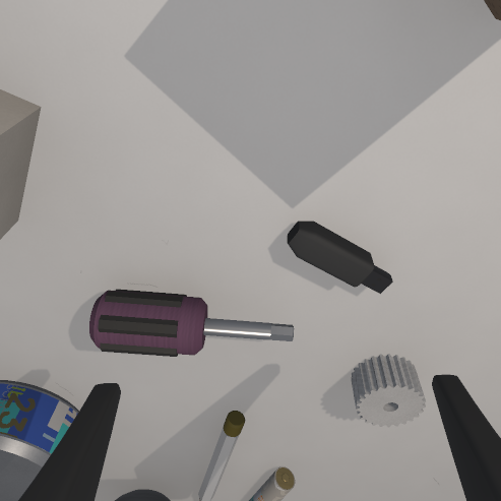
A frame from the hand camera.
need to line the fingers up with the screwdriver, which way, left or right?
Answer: Left
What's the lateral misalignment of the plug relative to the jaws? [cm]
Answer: Right by 2.4 cm
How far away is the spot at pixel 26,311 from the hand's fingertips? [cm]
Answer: 13.6 cm
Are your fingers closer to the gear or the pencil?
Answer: The gear
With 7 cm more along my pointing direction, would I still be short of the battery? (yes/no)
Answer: No
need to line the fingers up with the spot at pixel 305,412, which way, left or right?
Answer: Right
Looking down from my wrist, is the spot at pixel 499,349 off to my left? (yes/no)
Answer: No
